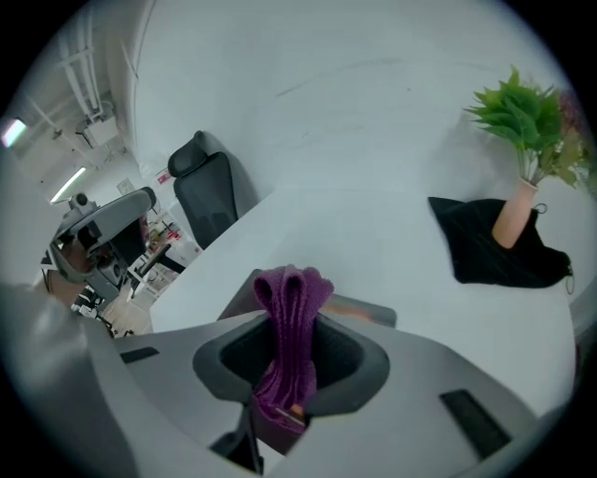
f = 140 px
From the camera's point of view, which is nearer: point 420,221 or the purple cloth at 291,307?
The purple cloth at 291,307
Need the camera-distance difference: point 298,199 minus point 336,274. (in centimeters)
22.3 cm
distance point 272,173 and the purple cloth at 291,307
(in centimeters)
51.8 cm
